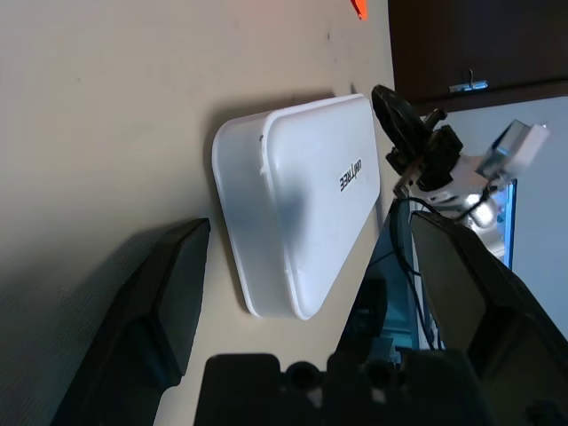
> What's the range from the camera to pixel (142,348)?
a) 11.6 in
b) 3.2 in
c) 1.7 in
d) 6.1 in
b)
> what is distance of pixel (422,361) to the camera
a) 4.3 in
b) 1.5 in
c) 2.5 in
c)
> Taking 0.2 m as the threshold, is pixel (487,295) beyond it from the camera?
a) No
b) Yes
a)
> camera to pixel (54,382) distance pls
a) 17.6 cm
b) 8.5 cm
b)
